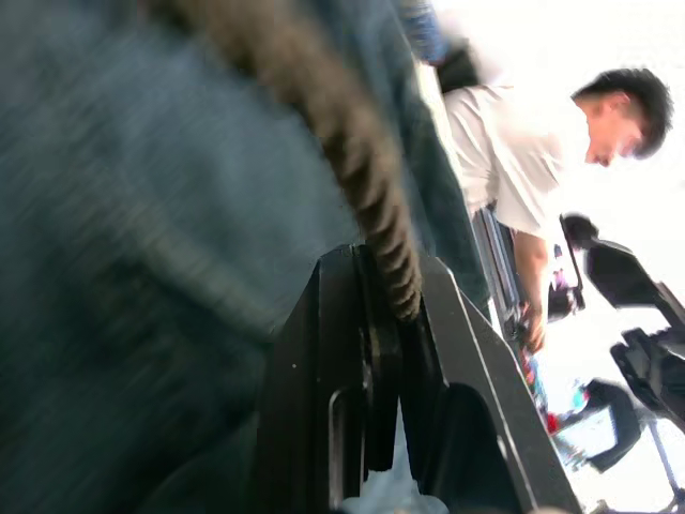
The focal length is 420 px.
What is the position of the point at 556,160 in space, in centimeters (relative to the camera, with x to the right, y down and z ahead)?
(49.1, -21.9, 95.1)

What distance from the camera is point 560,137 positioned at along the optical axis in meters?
0.941

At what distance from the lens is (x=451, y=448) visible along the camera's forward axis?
0.199 ft

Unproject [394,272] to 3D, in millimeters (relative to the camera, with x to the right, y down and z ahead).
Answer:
(8, 2, 61)

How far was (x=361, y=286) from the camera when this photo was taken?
0.072 metres

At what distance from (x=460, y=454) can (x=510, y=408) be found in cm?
1.0

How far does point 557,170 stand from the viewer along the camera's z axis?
955 mm

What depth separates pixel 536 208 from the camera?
973 mm

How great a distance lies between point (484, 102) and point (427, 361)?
1009mm

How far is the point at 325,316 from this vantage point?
0.066 m

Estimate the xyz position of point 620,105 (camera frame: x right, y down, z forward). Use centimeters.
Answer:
(64.1, -34.5, 94.8)

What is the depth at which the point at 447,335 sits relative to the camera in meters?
0.063

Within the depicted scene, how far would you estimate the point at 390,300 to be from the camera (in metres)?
0.066

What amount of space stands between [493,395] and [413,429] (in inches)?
0.59

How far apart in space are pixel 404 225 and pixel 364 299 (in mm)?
17

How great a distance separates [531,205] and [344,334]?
102.0 cm

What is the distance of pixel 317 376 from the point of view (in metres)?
0.058
